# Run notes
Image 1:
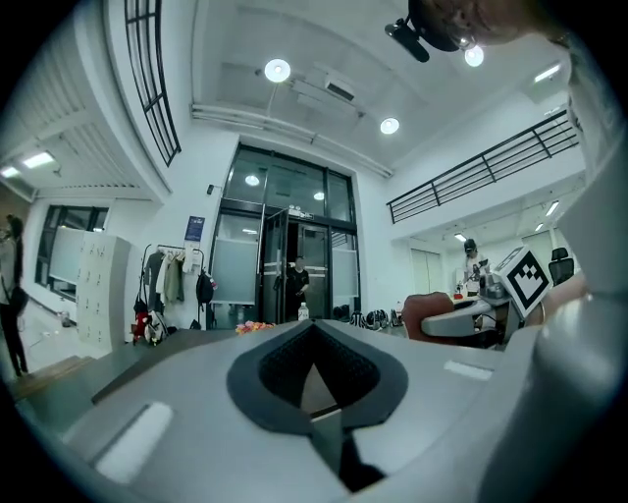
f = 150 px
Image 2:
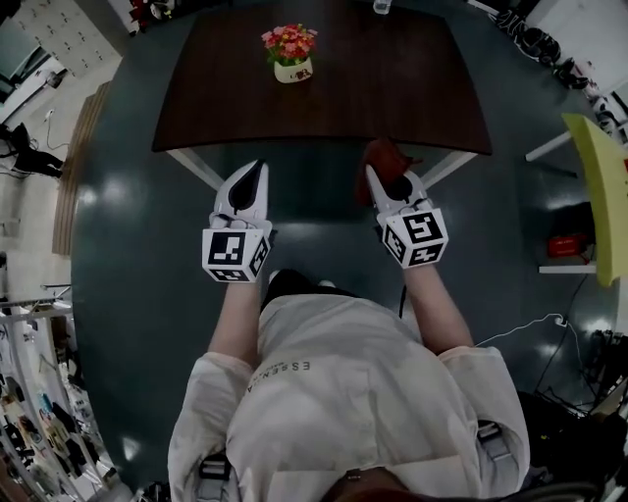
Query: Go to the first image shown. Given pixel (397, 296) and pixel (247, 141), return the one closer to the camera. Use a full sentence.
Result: Comparing pixel (397, 296) and pixel (247, 141), the smaller distance from the camera belongs to pixel (247, 141).
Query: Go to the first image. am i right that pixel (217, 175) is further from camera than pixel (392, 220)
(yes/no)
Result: no
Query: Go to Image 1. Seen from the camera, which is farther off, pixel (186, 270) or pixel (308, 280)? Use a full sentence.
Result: Of pixel (186, 270) and pixel (308, 280), the more distant from the viewpoint is pixel (308, 280).
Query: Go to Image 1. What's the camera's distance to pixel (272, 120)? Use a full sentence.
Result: Along the camera's viewing axis, pixel (272, 120) is 9.2 feet out.
